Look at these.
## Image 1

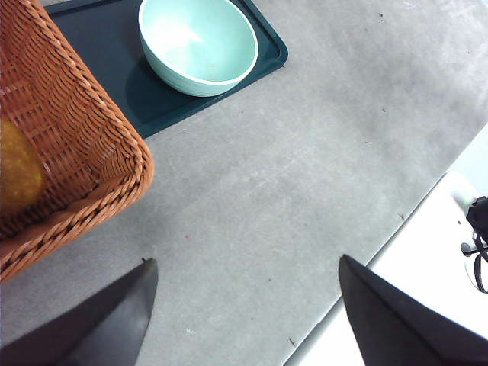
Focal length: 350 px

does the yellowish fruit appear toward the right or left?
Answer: left
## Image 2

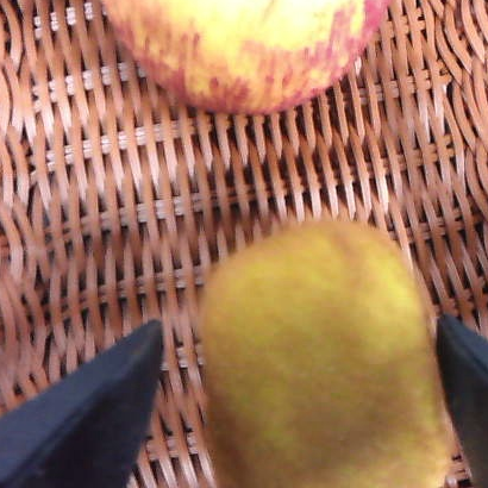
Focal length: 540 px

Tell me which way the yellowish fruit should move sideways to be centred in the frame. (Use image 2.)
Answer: left
